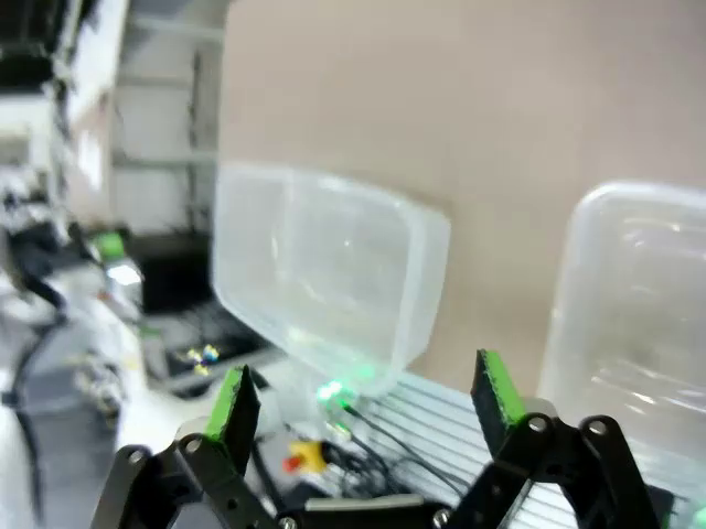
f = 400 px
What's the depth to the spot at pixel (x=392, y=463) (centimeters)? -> Looks like 70.1 cm.
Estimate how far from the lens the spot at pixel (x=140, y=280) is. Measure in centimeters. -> It's 142.1 cm away.
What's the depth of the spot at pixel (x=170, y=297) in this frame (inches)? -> Maybe 60.7 in.
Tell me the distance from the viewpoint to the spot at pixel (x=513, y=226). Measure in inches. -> I'd say 14.6 in.
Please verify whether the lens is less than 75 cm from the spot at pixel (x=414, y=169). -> Yes.
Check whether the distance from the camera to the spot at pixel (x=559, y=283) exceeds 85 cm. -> No.
